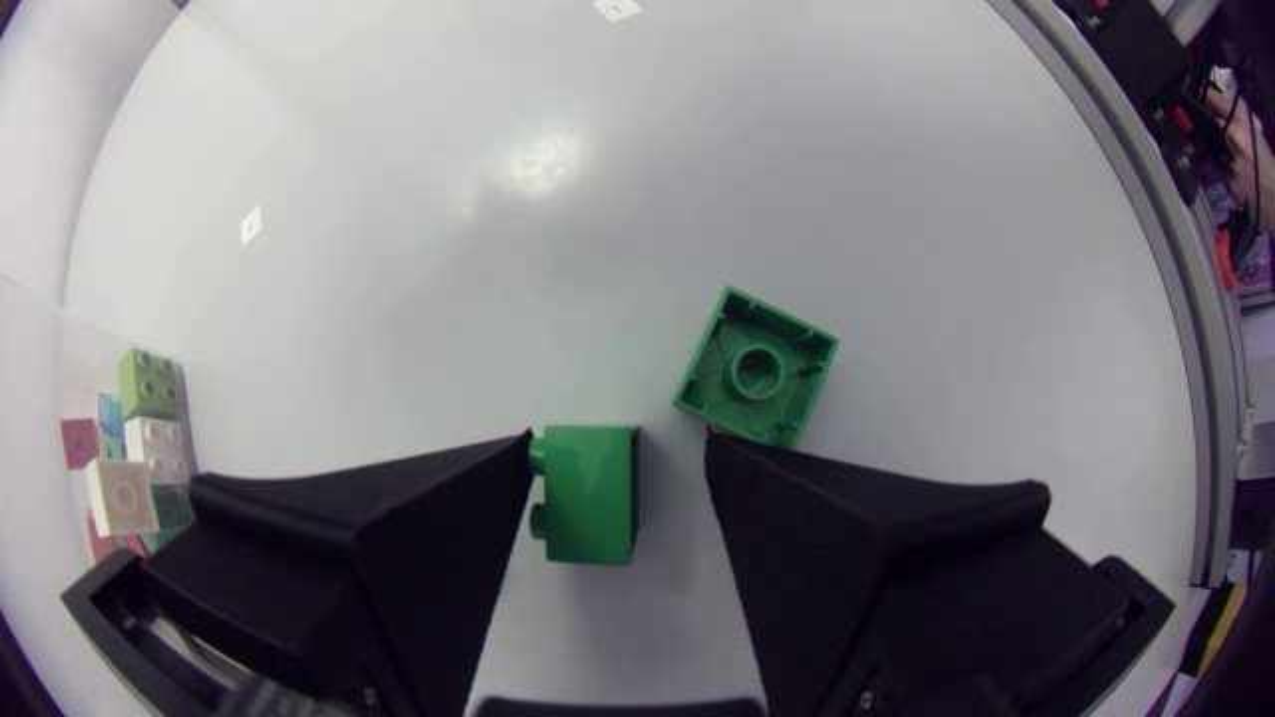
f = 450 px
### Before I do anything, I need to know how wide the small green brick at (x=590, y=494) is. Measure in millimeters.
Approximately 22 millimeters.

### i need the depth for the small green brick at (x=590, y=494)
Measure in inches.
Approximately 3.8 inches.

